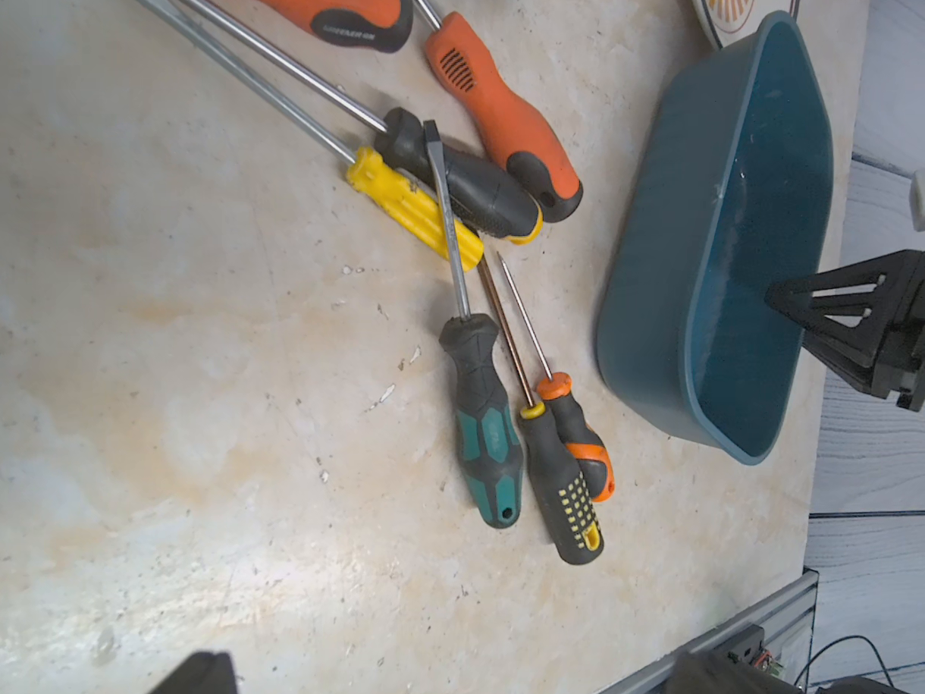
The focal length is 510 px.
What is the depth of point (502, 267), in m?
0.262
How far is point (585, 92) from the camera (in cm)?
29.3
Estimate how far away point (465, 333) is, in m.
0.220
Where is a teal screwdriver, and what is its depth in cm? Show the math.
Position in the image: (488, 440)
Endpoints: (434, 121), (503, 527)
Apparent size = √((503 - 434)² + (527 - 121)²) = 412 px
Physical size ≈ 17.2 cm
Distance from the camera = focal length · physical size / apparent size = 510 · 17.2 / 412 = 21.3 cm
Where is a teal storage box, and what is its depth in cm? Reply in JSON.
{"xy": [685, 295], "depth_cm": 26.3}
